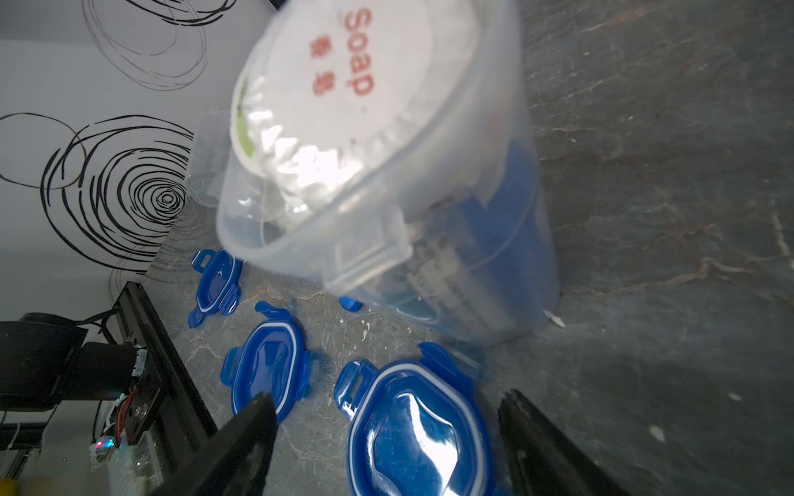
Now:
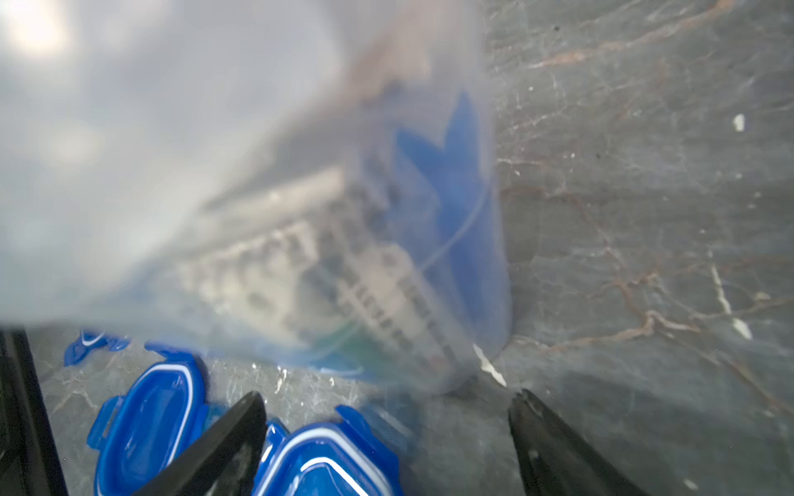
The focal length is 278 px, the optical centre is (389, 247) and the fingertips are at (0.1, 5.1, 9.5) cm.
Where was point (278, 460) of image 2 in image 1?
[373, 387]
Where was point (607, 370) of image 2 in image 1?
[660, 309]
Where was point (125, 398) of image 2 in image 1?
[242, 348]
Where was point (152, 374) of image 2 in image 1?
[261, 330]
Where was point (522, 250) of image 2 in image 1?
[579, 212]
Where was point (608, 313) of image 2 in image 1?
[663, 261]
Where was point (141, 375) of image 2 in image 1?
[252, 331]
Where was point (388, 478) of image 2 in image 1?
[465, 397]
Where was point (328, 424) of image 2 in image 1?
[411, 360]
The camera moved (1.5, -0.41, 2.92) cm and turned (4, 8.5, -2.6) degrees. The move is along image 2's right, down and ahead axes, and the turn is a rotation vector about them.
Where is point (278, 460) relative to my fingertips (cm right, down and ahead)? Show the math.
Match in image 1: (373, 387)
Lens distortion: small
Without the rotation = (373, 387) rotated by (-4, -8.5, 2.6) degrees = (322, 414)
Shift in y = 414 - 460 = -46 px
Pixels from centre = 414 - 247 = 167 px
Depth = (focal length · move down - pixels from centre · move ahead) / shift = (278 · (-0.41) - 167 · 2.92) / (-46) = (-113.98 - 487.64) / (-46) = -601.62 / (-46) = 13.1 cm
Right of the camera ≈ -5.2 cm
Down from the camera ≈ 9.4 cm
From the fingertips = (right, down, depth) - fingertips = (-5.2, 9.4, 13.1) - (0.1, 5.1, 9.5) = (-5.3, 4.3, 3.6) cm
Between the fingers? no
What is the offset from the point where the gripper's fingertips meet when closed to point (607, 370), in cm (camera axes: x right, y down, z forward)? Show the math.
Match in image 1: (660, 309)
Lens distortion: small, but non-square pixels can throw off triangulation
Depth ≈ 10.5 cm
Right of the camera ≈ 8.3 cm
Down from the camera ≈ 4.4 cm
From the fingertips = (right, down, depth) - fingertips = (8.3, 4.4, 10.5) - (0.1, 5.1, 9.5) = (8.2, -0.7, 1.0) cm
Between the fingers? no
